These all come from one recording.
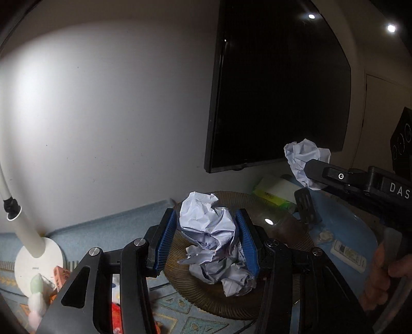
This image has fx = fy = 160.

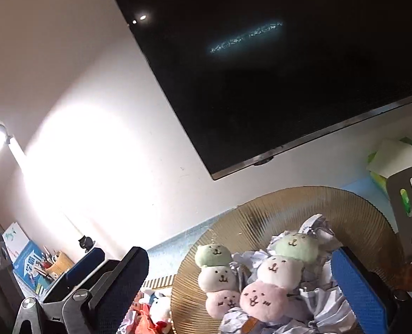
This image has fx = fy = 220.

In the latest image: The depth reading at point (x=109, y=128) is 0.372 m.
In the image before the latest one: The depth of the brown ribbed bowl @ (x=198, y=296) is 0.158 m.
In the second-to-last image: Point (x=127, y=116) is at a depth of 0.230 m.
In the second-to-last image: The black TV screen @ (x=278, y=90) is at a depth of 0.217 m.
